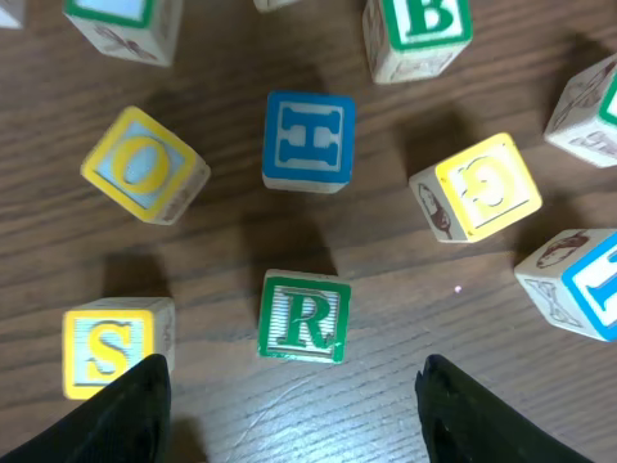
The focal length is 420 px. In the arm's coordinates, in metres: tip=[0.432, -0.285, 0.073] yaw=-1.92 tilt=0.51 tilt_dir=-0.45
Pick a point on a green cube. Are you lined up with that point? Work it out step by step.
Green cube: pixel (306, 297)
Going straight down, the gripper lands at: (280, 339)
Offset right in the picture ≈ 0.009 m
Offset up in the picture ≈ 0.014 m
Picture right, in the arm's axes = (cos(yaw), sin(yaw)) = (cos(-1.92), sin(-1.92)) = (-0.342, -0.940)
Picture up, in the arm's axes = (-sin(yaw), cos(yaw)) = (0.940, -0.342)
Move = offset right · picture right + offset up · picture up = 0.009 · (-0.342, -0.940) + 0.014 · (0.940, -0.342) = (0.010, -0.013) m
New position = tip + move = (0.432, -0.285) + (0.010, -0.013) = (0.442, -0.298) m
Distance to move = √(0.010² + (-0.013)²) = 0.016 m
Lined up (within 0.02 m)? 0.016 < 0.02, so yes
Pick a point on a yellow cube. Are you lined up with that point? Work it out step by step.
Yellow cube: pixel (117, 329)
Going straight down, the gripper lands at: (280, 339)
Offset right in the picture ≈ -0.054 m
Offset up in the picture ≈ 0.003 m
Picture right, in the arm's axes = (cos(yaw), sin(yaw)) = (cos(-1.92), sin(-1.92)) = (-0.342, -0.940)
Picture up, in the arm's axes = (-sin(yaw), cos(yaw)) = (0.940, -0.342)
Move = offset right · picture right + offset up · picture up = -0.054 · (-0.342, -0.940) + 0.003 · (0.940, -0.342) = (0.021, 0.050) m
New position = tip + move = (0.432, -0.285) + (0.021, 0.050) = (0.453, -0.235) m
Distance to move = √(0.021² + 0.050²) = 0.054 m
Lined up (within 0.02 m)? 0.054 ≥ 0.02, so no
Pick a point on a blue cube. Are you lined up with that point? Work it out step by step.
Blue cube: pixel (311, 120)
Going straight down, the gripper lands at: (280, 339)
Offset right in the picture ≈ 0.010 m
Offset up in the picture ≈ 0.074 m
Picture right, in the arm's axes = (cos(yaw), sin(yaw)) = (cos(-1.92), sin(-1.92)) = (-0.342, -0.940)
Picture up, in the arm's axes = (-sin(yaw), cos(yaw)) = (0.940, -0.342)
Move = offset right · picture right + offset up · picture up = 0.010 · (-0.342, -0.940) + 0.074 · (0.940, -0.342) = (0.066, -0.035) m
New position = tip + move = (0.432, -0.285) + (0.066, -0.035) = (0.498, -0.320) m
Distance to move = √(0.066² + (-0.035)²) = 0.075 m
Lined up (within 0.02 m)? 0.075 ≥ 0.02, so no
